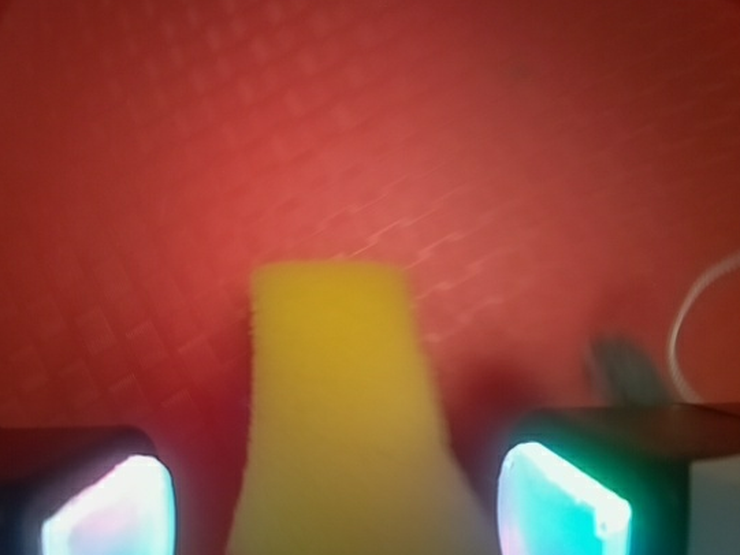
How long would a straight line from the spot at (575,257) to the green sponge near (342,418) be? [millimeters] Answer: 67
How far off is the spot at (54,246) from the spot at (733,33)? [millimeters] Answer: 200
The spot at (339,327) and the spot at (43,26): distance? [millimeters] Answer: 110
